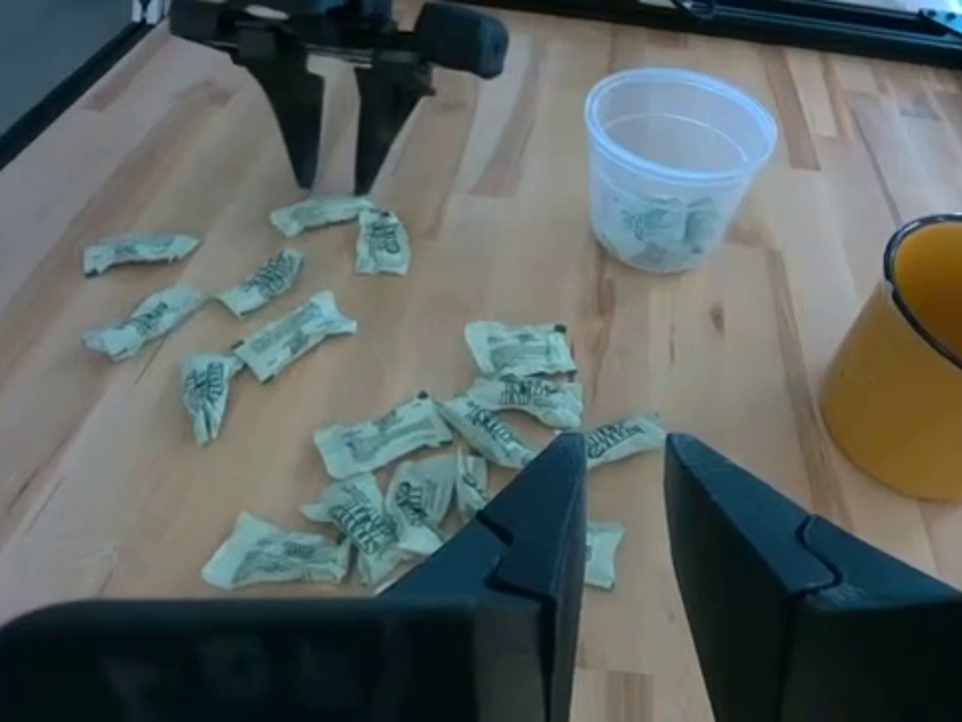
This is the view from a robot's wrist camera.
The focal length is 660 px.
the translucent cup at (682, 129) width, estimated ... 0.088 m
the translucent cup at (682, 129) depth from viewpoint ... 0.405 m
